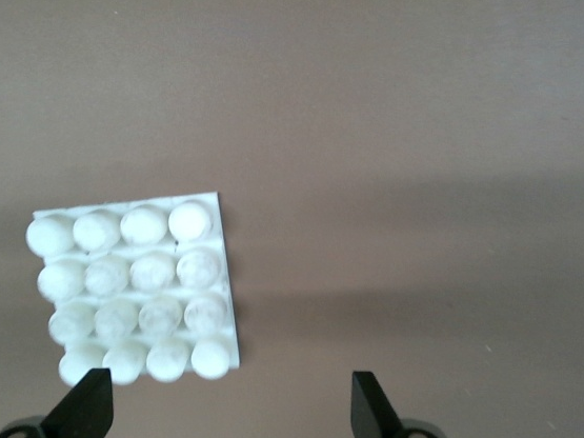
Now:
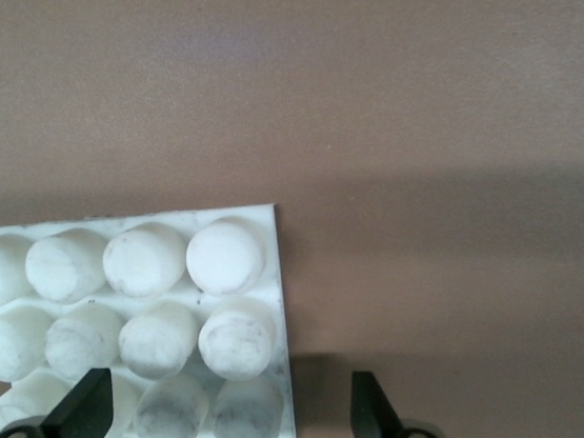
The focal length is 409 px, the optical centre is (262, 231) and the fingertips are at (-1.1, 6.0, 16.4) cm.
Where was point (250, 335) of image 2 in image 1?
[205, 264]
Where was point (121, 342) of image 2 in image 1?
[131, 273]
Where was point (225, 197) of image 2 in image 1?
[189, 188]
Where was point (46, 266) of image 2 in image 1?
[87, 230]
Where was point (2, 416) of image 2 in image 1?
[57, 324]
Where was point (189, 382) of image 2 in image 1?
[171, 297]
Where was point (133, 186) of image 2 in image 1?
[134, 183]
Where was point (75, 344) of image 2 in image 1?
[104, 275]
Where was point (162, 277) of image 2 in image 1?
[156, 234]
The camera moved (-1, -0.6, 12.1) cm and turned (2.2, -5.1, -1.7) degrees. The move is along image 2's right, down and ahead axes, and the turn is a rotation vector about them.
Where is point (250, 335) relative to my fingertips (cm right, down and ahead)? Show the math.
In image 1: (205, 264)
Lens distortion: small
Without the rotation = (205, 264) rotated by (-2.2, 5.1, 1.7) degrees = (240, 278)
Shift in y = 278 - 335 = -57 px
Pixels from centre = 278 - 231 = 47 px
Depth = (focal length * move down - pixels from centre * move ahead) / shift = (409 * (-0.6) - 47 * 12.1) / (-57) = (-245.4 - 568.7) / (-57) = -814.1 / (-57) = 14.3 cm
Right of the camera = (x - centre x) * depth / focal length = (250 - 262) * 14.3 / 409 = -0.4 cm
Down from the camera = (y - centre y) * depth / focal length = (335 - 231) * 14.3 / 409 = 3.6 cm
Offset = (right, down, depth) - fingertips = (-0.4, 3.6, 14.3) - (-1.1, 6.0, 16.4) = (0.7, -2.4, -2.1) cm
Between the fingers? no
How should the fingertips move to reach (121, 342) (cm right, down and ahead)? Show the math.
In image 1: (131, 273)
Lens distortion: small
Without the rotation = (131, 273) rotated by (-2.2, 5.1, 1.7) degrees = (168, 284)
Shift in y = 284 - 342 = -58 px
Pixels from centre = 284 - 231 = 53 px
Depth = (focal length * move down - pixels from centre * move ahead) / shift = (409 * (-0.6) - 53 * 12.1) / (-58) = (-245.4 - 641.3) / (-58) = -886.7 / (-58) = 15.3 cm
Right of the camera = (x - centre x) * depth / focal length = (121 - 262) * 15.3 / 409 = -5.3 cm
Down from the camera = (y - centre y) * depth / focal length = (342 - 231) * 15.3 / 409 = 4.2 cm
Offset = (right, down, depth) - fingertips = (-5.3, 4.2, 15.3) - (-1.1, 6.0, 16.4) = (-4.2, -1.8, -1.1) cm
Between the fingers? no
